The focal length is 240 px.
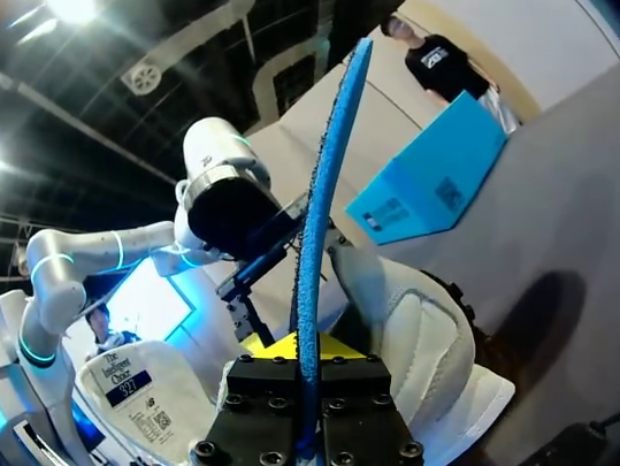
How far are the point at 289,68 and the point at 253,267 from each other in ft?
17.402

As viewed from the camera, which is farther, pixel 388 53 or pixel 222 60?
pixel 222 60

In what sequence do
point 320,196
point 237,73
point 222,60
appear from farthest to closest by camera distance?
1. point 237,73
2. point 222,60
3. point 320,196

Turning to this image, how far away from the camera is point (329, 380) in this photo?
0.069 metres

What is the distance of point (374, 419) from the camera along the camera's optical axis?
53 millimetres

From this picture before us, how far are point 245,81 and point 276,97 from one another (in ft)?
3.028

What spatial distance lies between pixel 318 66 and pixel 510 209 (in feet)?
18.283

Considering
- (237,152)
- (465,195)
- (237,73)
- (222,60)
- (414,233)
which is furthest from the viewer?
(237,73)

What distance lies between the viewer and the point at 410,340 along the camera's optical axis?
9.2 centimetres

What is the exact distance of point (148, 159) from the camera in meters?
3.816

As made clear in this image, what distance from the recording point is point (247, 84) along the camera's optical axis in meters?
4.051

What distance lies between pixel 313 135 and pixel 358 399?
2.049 metres

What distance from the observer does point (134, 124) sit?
3.050 metres

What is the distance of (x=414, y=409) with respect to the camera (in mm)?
77

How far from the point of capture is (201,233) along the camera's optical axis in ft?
0.616

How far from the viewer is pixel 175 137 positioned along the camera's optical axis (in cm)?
393.3

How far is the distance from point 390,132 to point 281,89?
384.6cm

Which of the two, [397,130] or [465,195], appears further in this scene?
[397,130]

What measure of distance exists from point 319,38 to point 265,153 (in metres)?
3.912

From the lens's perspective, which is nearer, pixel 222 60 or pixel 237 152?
pixel 237 152

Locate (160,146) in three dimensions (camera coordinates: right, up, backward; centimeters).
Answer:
(-287.2, 170.1, -382.1)

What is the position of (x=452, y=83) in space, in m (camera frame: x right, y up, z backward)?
(1.047, 1.124, -1.310)

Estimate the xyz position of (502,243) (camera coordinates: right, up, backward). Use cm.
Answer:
(19.6, -0.8, -19.0)
